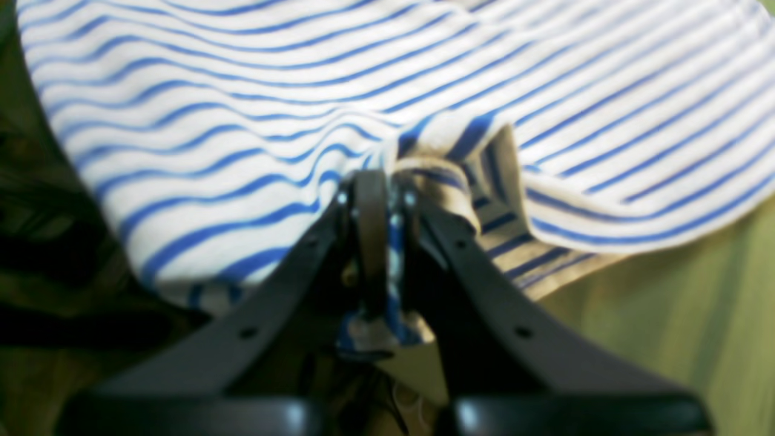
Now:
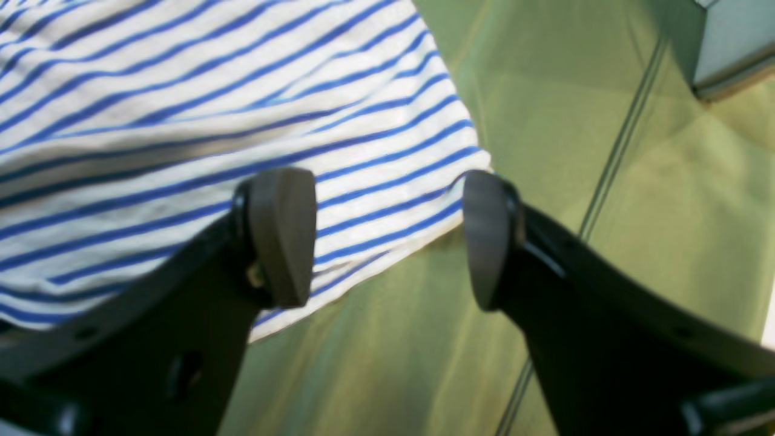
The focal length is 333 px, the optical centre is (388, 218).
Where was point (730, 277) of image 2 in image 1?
out of view
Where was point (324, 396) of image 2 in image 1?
[735, 273]
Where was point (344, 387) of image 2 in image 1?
[754, 267]
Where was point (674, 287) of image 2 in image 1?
out of view
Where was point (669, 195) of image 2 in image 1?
out of view
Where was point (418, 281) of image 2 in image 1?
out of view
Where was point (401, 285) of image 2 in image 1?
out of view
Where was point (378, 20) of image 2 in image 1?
out of view
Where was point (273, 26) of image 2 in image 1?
out of view
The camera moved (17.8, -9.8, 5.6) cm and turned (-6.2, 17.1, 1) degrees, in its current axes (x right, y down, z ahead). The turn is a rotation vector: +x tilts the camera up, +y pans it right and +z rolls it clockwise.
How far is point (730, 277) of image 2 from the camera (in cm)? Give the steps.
In image 1: out of view, so can't triangulate
Depth by eye ≈ 25.9 cm
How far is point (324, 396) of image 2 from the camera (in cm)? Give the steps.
In image 1: (735, 273)
Lens distortion: small
With the camera's turn undone = (735, 273) rotated by (6.2, -17.1, -1) degrees = (572, 225)
Parallax in x = 572 - 324 = 248 px
Pixels from centre = 572 - 388 = 184 px
Depth = (focal length · move right - pixels from centre · move ahead) / parallax = (333 · 17.8 - 184 · 5.6) / 248 = (5927.4 - 1030.4) / 248 = 4897 / 248 = 19.7 cm
